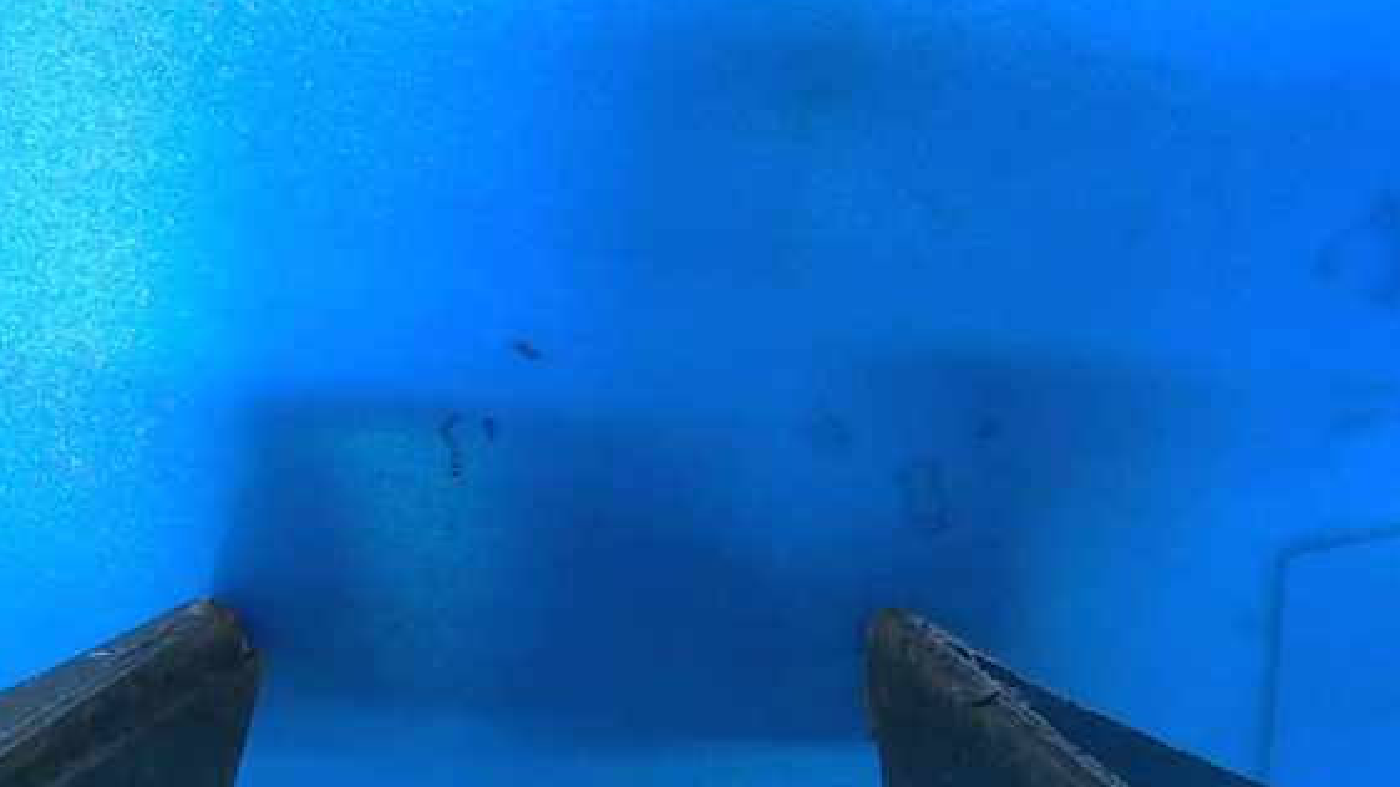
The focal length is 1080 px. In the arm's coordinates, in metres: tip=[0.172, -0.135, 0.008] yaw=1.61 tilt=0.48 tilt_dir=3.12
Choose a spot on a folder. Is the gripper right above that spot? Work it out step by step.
Folder: pixel (783, 140)
Going straight down, the gripper lands at: (550, 617)
Gap right in the picture ≈ 0.028 m
Gap up in the picture ≈ 0.064 m
Picture right, in the arm's axes = (cos(yaw), sin(yaw)) = (cos(1.61), sin(1.61)) = (-0.039, 0.999)
Picture up, in the arm's axes = (-sin(yaw), cos(yaw)) = (-0.999, -0.039)
Move = gap right × picture right + gap up × picture up = 0.028 × (-0.039, 0.999) + 0.064 × (-0.999, -0.039) = (-0.065, 0.025) m
Goal = tip + move = (0.172, -0.135) + (-0.065, 0.025) = (0.107, -0.110) m
Length of the move = √((-0.065)² + 0.025²) = 0.070 m
Lined up (within 0.02 m)? 0.070 ≥ 0.02, so no
